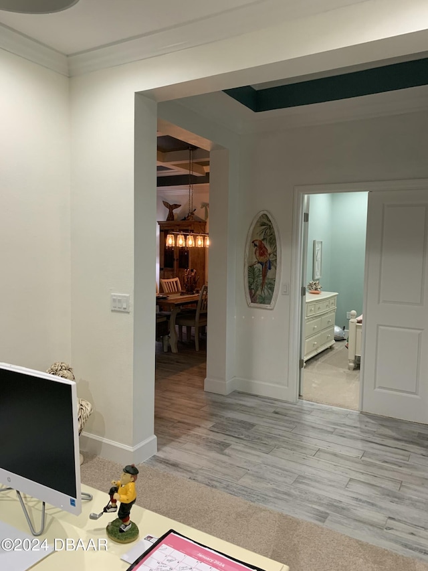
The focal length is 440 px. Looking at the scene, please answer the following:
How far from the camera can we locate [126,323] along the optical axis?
2963 mm

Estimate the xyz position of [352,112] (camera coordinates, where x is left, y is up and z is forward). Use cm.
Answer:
(-121, 151, 384)

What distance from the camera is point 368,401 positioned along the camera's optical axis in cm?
403

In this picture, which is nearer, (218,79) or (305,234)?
(218,79)

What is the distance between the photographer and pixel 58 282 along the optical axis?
3.12 metres

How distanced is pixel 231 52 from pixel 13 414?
2163 millimetres

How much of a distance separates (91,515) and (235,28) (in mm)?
2423

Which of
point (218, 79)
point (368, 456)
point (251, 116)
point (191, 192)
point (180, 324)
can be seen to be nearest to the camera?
point (218, 79)

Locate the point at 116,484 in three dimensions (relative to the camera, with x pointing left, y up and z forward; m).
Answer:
(0.29, -0.59, 1.29)

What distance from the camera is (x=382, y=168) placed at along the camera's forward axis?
12.5 feet

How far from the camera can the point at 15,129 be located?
276cm

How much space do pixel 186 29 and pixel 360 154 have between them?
2009 millimetres

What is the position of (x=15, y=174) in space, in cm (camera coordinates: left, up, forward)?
(126, 70, 277)

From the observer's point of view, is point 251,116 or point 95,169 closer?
point 95,169

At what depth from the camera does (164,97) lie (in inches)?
115

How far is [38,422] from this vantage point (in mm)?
1210

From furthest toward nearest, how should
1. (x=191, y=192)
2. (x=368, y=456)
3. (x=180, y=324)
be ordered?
1. (x=191, y=192)
2. (x=180, y=324)
3. (x=368, y=456)

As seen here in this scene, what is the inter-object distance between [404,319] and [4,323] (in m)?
3.19

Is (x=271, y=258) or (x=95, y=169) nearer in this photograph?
(x=95, y=169)

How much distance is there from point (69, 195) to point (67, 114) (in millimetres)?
568

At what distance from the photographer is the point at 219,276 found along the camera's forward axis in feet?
14.7

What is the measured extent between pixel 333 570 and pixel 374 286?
246 centimetres

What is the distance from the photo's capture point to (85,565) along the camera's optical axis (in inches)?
46.1
